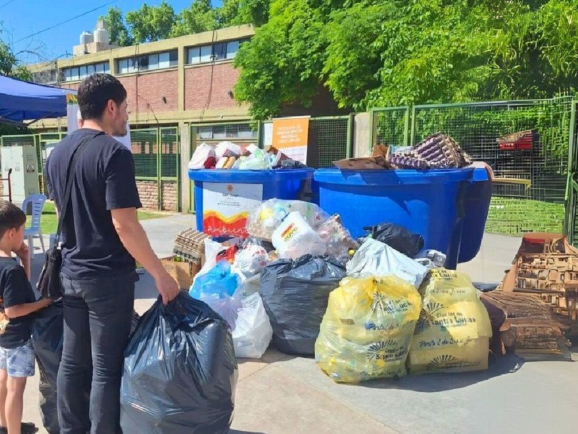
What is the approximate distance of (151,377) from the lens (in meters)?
2.34

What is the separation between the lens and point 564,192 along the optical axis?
750cm

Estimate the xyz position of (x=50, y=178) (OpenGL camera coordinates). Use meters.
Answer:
(-1.10, 0.18, -2.55)

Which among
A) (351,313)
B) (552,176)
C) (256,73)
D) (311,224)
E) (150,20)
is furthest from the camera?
(150,20)

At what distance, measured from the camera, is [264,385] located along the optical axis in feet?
11.4

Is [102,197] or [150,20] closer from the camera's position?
[102,197]

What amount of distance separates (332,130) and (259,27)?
33.0 ft

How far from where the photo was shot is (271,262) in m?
4.27

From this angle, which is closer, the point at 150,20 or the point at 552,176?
the point at 552,176

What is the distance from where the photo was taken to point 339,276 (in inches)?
151

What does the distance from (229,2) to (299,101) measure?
65.6 feet

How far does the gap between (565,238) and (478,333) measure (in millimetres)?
1644

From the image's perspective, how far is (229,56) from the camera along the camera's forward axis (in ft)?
75.5

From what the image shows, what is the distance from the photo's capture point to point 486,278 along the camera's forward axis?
6.05 metres

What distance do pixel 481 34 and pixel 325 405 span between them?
8600 millimetres

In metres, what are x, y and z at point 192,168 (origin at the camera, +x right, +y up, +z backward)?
(-0.94, 0.47, -5.33)

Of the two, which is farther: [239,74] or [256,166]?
[239,74]

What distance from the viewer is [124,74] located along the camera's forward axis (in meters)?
27.5

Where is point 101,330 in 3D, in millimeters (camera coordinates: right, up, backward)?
(-813, -494, -2400)

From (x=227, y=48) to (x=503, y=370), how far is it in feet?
70.1

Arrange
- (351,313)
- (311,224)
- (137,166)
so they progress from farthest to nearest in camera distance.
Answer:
(137,166)
(311,224)
(351,313)

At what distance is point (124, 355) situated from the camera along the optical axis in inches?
96.3

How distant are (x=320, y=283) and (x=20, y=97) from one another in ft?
17.8
